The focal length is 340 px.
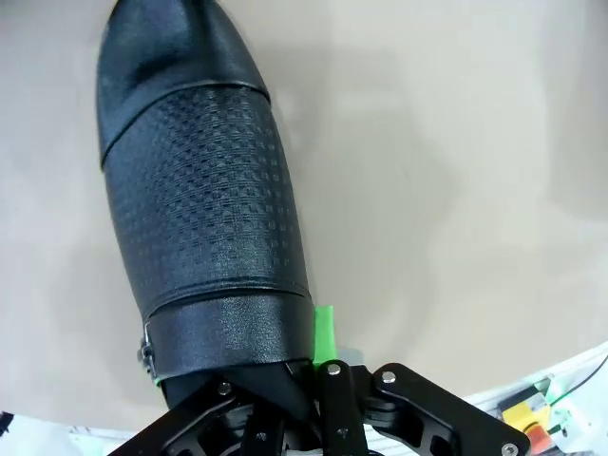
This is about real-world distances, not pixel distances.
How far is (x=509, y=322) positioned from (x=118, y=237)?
252mm

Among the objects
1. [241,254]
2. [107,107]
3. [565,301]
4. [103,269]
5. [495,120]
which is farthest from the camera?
[565,301]

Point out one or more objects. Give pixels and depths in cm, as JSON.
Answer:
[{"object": "shoe", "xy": [203, 189], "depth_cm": 11.4}]

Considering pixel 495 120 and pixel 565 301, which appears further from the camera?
pixel 565 301

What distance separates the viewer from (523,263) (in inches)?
7.83

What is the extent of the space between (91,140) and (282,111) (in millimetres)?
105

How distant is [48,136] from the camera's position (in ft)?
0.505

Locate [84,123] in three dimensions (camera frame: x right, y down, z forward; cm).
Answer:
(-12.1, -6.0, 15.4)

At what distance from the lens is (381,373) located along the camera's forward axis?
0.101 metres

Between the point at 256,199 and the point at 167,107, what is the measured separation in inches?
2.05

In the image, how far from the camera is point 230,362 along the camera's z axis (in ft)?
0.328

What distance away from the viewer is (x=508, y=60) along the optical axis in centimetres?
15.2

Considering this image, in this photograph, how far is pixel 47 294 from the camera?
7.47 inches

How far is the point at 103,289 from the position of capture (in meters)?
0.190

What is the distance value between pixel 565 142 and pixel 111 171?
0.253m

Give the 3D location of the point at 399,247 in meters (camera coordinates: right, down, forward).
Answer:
(0.053, 0.008, 0.189)

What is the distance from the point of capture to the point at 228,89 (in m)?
0.123

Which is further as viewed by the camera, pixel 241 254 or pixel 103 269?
pixel 103 269
